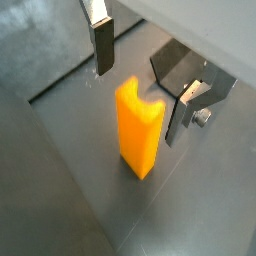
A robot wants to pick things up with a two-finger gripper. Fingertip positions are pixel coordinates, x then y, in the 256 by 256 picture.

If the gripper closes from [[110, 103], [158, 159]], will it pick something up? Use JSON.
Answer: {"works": true}

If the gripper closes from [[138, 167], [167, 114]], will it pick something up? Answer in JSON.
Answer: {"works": true}

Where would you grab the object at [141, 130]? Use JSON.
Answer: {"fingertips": [[119, 150], [152, 101]]}

